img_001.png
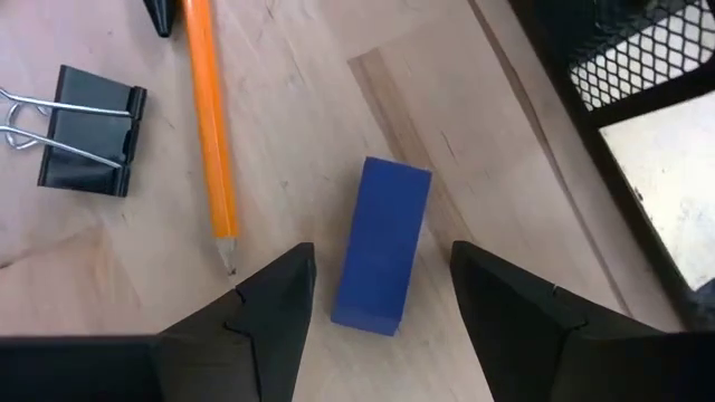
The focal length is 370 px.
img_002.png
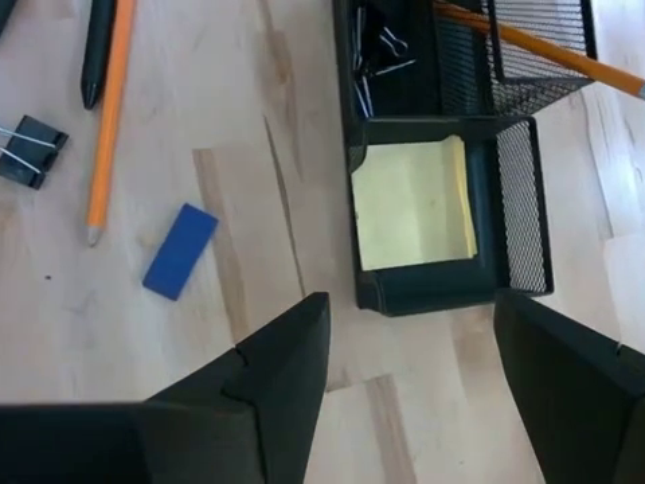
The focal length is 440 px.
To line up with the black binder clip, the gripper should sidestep left.
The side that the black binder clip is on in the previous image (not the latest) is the left.
